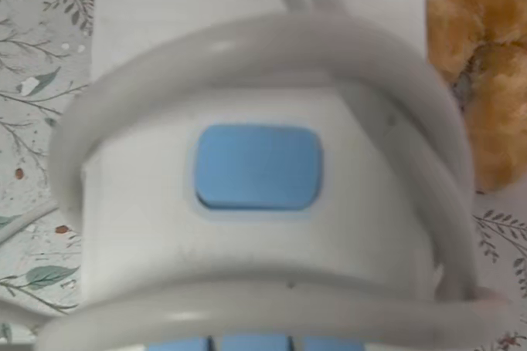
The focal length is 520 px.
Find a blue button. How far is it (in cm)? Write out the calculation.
Pixel: (257, 163)
Opposite edges: (195, 166), (321, 168)
Apparent size = √((321 - 195)² + (168 - 166)²) = 126 px
Real size ≈ 1.9 cm
Distance from the camera = focal length · real size / apparent size = 520 · 1.9 / 126 = 7.8 cm
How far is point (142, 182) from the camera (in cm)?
8.0
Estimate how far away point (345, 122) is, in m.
0.080
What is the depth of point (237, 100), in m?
0.081
